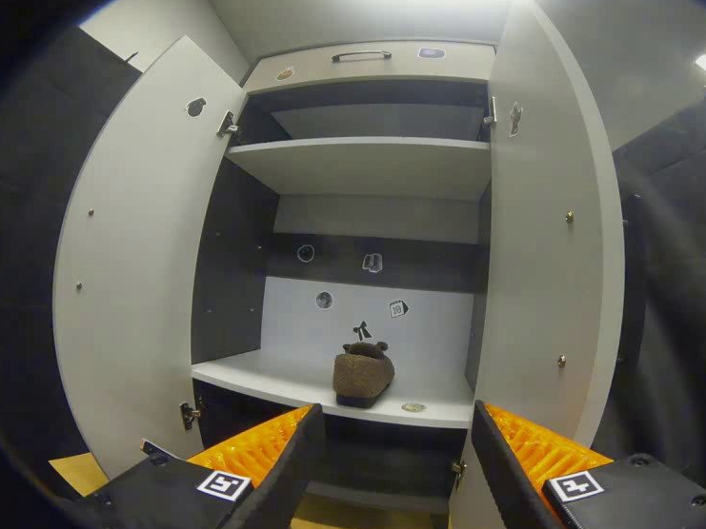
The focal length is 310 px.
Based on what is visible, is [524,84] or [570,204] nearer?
[570,204]

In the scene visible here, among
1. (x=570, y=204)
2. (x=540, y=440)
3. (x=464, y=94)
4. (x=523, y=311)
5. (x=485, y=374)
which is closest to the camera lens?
(x=540, y=440)

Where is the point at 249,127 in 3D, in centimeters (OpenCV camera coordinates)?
(-22.0, -31.4, 53.6)

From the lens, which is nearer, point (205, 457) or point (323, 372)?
point (205, 457)

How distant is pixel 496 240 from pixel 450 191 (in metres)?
0.290

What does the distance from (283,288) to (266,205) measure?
22.6 centimetres

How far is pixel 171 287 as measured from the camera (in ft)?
1.343

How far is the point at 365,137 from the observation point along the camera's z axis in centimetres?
45.4

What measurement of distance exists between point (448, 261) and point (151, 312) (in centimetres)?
56.9

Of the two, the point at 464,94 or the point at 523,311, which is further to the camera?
the point at 464,94

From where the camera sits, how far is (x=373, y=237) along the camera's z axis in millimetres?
676

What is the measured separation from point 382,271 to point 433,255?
0.388 feet

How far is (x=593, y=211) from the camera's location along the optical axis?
0.391 ft

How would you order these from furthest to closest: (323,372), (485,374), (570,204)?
(323,372) → (485,374) → (570,204)

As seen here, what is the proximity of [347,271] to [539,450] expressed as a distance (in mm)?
608

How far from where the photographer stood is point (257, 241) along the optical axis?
673 mm

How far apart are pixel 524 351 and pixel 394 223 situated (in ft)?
1.660

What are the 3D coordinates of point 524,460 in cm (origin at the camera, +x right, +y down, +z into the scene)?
(5.9, 8.0, 7.5)

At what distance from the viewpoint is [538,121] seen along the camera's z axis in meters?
0.192

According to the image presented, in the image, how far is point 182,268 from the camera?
435 millimetres

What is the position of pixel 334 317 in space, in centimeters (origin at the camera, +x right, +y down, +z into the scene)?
(-4.2, 13.2, 66.9)

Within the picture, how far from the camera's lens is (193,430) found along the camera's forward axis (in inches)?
16.07

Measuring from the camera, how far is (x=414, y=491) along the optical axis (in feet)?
1.189
